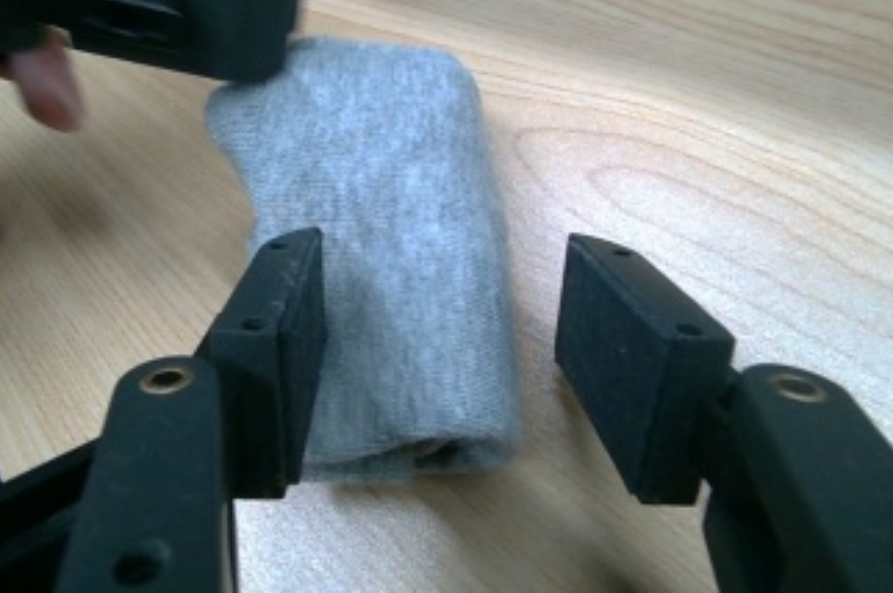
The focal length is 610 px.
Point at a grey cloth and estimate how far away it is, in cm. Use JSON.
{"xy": [350, 139], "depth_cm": 10.1}
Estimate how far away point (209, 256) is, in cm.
15.4
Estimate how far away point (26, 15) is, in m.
0.10
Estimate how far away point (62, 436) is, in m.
0.14
